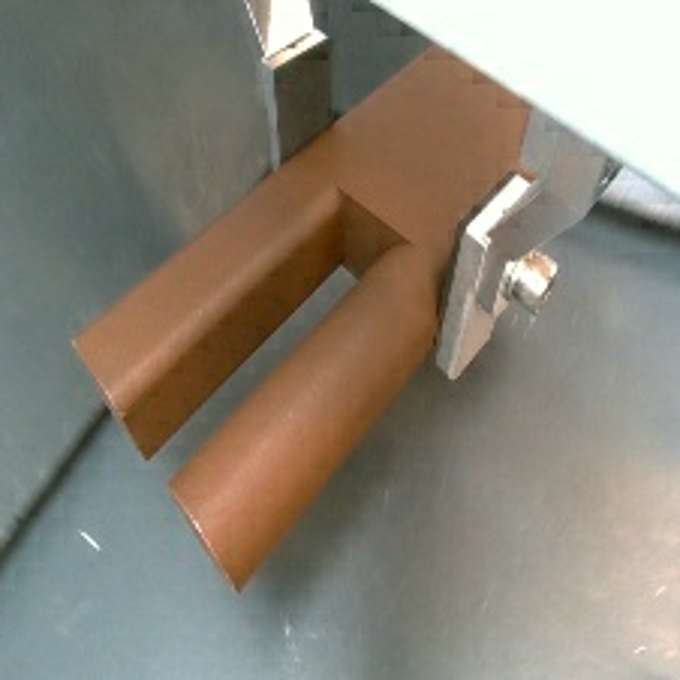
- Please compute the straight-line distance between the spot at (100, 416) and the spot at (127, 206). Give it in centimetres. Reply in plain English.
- The spot at (100, 416) and the spot at (127, 206) are 6.1 cm apart.
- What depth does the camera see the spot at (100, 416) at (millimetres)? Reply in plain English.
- Relative to the camera, the spot at (100, 416) sits at a depth of 172 mm.
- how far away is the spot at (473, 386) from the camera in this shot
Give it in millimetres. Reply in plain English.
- In camera coordinates, the spot at (473, 386) has a depth of 174 mm.
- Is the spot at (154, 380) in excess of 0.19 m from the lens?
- nope
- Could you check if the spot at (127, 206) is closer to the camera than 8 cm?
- nope
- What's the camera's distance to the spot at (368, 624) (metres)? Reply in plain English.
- Along the camera's viewing axis, the spot at (368, 624) is 0.137 m out.
